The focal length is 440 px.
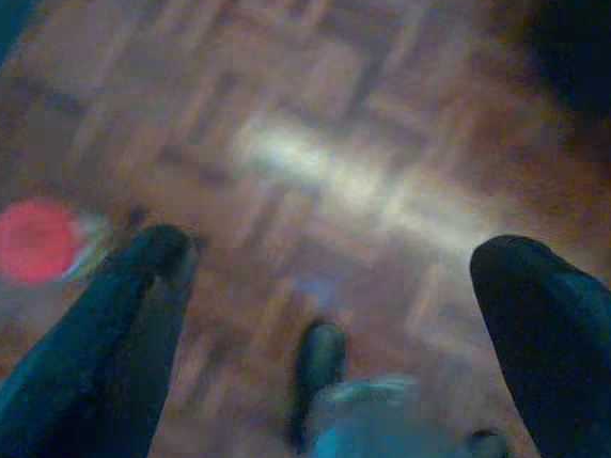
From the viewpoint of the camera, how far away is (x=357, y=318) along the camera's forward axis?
660 millimetres

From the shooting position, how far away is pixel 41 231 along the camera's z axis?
0.48 meters

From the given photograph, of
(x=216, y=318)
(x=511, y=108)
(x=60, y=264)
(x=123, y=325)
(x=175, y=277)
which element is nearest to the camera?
(x=123, y=325)

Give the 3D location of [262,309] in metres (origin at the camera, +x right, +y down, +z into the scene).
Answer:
(-0.064, 0.120, 0.649)

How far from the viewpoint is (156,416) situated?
0.08 m

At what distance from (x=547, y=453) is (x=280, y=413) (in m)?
0.62

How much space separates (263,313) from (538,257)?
1.931ft

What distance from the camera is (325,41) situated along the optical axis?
2.227 ft

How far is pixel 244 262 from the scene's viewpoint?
65.0 centimetres

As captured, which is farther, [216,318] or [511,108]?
[511,108]

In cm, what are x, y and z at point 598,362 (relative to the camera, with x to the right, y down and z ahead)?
(4.1, 1.9, 6.1)

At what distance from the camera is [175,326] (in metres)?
0.09

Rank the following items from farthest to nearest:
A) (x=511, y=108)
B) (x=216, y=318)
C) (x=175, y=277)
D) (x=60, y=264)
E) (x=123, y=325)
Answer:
(x=511, y=108) > (x=216, y=318) > (x=60, y=264) > (x=175, y=277) > (x=123, y=325)

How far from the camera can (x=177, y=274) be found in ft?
0.28

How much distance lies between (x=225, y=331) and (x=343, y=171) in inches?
11.78

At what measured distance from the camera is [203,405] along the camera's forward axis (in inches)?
25.02

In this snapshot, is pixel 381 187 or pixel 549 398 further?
pixel 381 187

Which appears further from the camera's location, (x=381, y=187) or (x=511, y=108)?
(x=511, y=108)

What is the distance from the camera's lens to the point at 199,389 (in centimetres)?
63.6

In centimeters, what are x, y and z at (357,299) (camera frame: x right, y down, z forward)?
(7.8, 10.7, 66.1)

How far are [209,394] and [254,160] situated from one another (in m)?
0.35

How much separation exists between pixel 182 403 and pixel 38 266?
289 mm

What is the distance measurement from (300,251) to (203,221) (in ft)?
0.50
